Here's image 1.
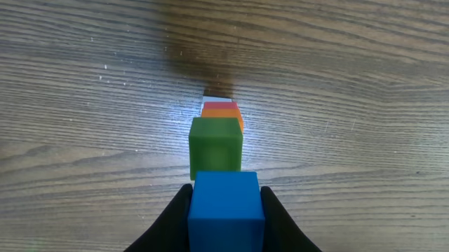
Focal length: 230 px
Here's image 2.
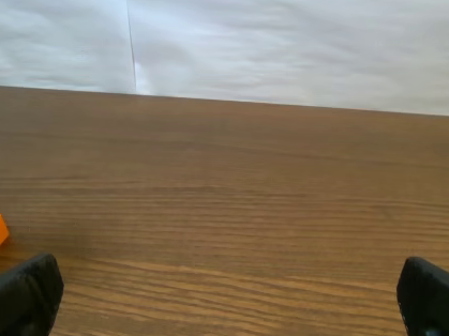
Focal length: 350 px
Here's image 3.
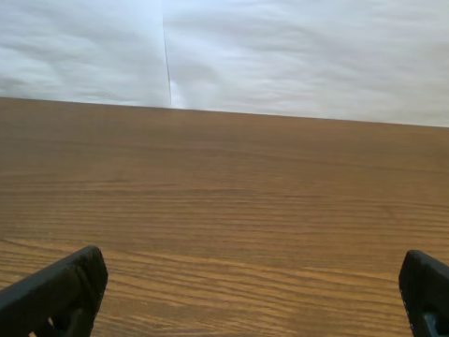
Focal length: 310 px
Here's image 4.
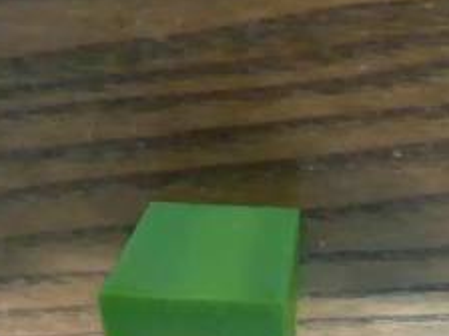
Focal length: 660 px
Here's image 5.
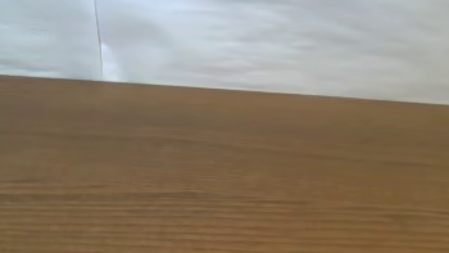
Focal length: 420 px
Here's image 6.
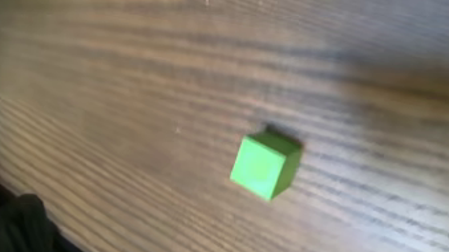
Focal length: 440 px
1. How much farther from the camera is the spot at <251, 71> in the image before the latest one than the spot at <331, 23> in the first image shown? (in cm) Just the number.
44.6
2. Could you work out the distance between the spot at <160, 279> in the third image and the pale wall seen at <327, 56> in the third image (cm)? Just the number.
47.5
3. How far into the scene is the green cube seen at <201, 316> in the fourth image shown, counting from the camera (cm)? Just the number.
8.9
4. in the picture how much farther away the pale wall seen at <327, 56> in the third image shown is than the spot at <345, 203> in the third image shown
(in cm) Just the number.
16.6
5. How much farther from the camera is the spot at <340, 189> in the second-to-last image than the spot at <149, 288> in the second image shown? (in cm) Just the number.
13.5
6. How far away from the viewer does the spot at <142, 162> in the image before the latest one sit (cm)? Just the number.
45.9
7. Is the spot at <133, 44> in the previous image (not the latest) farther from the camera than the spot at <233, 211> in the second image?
Yep
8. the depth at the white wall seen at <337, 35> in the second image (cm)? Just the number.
55.8
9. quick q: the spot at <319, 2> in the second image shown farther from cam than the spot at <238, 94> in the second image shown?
Nope
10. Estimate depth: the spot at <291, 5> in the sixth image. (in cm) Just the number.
23.3
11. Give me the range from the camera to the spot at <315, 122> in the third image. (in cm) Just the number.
59.9
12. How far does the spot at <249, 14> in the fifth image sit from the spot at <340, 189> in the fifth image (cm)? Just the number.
28.6
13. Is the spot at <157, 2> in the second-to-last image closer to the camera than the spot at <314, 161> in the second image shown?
Nope
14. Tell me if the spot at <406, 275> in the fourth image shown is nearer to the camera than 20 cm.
Yep
